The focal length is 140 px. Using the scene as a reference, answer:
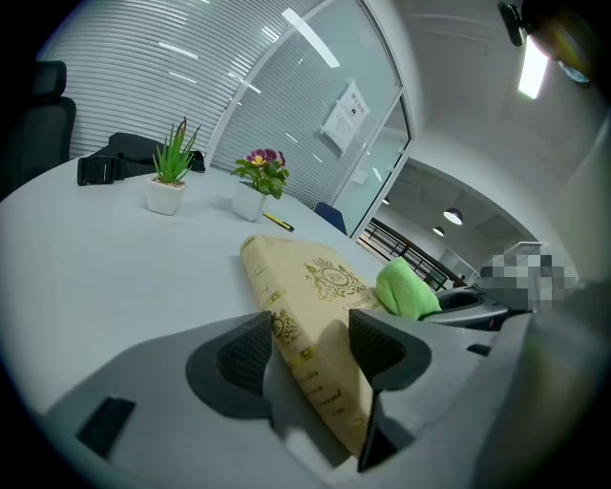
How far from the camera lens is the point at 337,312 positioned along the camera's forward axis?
115 mm

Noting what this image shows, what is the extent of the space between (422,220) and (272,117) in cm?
386.9

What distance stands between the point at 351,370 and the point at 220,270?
0.152 metres

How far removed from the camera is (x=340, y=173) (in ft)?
3.876

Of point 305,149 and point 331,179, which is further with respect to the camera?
point 331,179

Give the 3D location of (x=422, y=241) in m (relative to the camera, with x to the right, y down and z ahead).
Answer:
(2.908, -0.035, 3.105)

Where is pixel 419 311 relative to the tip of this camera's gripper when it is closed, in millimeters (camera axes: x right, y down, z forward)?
(106, 18, 7)

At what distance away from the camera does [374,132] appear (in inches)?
43.30

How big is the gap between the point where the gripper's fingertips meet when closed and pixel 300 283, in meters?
0.028

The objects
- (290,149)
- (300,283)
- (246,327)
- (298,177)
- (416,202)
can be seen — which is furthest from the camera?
(416,202)

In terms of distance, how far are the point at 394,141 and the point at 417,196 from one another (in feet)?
6.797

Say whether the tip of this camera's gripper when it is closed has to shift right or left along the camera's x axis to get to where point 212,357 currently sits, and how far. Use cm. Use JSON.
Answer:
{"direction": "left", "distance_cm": 4.2}

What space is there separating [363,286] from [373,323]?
0.129m

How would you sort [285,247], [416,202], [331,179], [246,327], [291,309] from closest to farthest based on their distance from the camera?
[246,327], [291,309], [285,247], [331,179], [416,202]

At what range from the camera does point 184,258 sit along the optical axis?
12.5 cm

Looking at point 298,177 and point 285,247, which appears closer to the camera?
point 285,247

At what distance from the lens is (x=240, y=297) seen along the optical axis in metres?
0.128

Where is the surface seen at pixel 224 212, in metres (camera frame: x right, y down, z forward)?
(-0.170, -0.061, 0.266)

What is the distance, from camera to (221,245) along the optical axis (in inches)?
6.94

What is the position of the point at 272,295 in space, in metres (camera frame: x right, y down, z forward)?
(-0.029, 0.043, 0.109)

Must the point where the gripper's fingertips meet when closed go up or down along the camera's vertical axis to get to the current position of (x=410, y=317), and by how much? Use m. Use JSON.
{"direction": "down", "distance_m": 0.024}

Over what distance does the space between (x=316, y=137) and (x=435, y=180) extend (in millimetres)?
3228

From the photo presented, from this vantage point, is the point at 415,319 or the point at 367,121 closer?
the point at 415,319

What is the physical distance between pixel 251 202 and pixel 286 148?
705mm

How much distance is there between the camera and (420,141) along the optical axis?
168.5 centimetres

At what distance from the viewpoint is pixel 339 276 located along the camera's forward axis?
173 millimetres

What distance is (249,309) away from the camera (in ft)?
0.401
